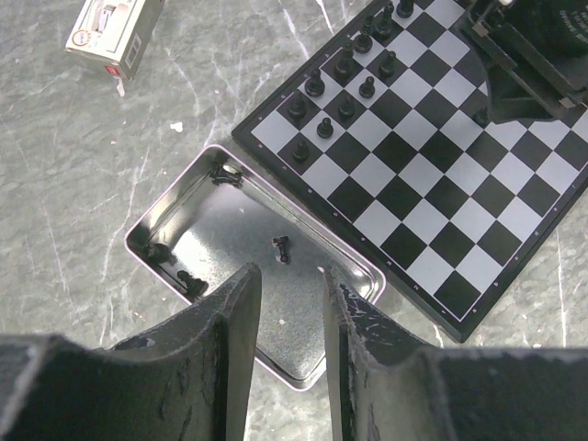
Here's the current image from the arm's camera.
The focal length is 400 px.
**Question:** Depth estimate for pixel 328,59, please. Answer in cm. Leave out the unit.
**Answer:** 39.5

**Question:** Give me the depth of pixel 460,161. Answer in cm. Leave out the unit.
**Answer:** 37.3

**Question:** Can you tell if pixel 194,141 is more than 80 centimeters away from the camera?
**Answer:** No

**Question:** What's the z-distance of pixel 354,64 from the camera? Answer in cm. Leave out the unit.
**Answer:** 39.4

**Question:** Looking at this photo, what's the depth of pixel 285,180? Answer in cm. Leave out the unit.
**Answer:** 36.9

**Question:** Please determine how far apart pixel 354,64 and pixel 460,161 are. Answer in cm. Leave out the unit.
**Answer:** 14.2

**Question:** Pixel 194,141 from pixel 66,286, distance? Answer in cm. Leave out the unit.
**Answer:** 17.7

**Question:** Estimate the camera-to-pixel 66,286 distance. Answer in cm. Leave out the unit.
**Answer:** 36.3

